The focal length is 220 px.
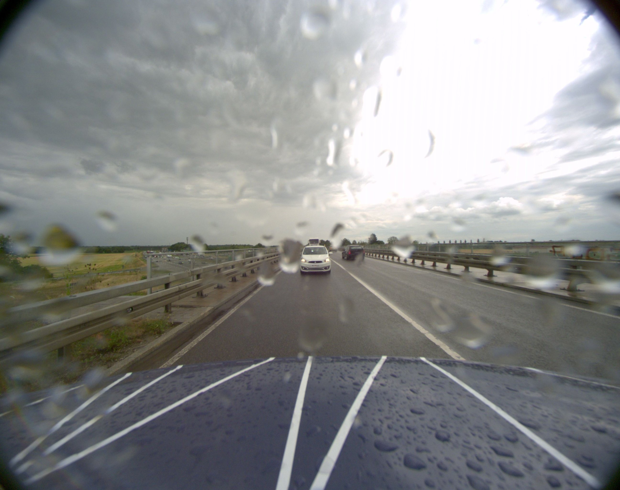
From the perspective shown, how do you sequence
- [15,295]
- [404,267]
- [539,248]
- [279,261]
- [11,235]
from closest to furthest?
[539,248] < [404,267] < [279,261] < [15,295] < [11,235]

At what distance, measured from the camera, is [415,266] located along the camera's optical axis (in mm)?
13644

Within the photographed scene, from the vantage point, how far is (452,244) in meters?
16.0

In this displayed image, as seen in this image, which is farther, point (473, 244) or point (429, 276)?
point (473, 244)

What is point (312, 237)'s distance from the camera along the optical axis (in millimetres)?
52799

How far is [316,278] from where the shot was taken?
10830mm

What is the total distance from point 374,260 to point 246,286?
1458cm

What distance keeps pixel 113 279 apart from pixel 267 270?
74.4 metres

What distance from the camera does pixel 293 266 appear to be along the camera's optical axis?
1647cm

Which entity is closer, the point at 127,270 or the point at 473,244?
the point at 473,244

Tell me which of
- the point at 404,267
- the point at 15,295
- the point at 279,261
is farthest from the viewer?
the point at 15,295

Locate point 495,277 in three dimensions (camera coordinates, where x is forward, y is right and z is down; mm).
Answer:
(8804, 7443, 1213)

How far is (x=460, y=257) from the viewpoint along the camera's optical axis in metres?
10.2

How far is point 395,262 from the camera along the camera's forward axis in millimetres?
16681

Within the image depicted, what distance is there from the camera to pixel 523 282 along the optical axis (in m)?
7.53

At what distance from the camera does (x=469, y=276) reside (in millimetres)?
9266

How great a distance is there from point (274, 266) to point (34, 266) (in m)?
94.6

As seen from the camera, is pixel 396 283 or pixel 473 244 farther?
pixel 473 244

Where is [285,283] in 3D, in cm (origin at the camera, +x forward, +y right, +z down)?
(957, -112, 159)

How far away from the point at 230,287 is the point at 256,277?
2.47 meters

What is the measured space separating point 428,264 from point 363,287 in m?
9.01

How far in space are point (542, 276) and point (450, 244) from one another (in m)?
10.5

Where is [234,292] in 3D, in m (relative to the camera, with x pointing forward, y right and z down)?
(7.52, -2.64, 1.53)
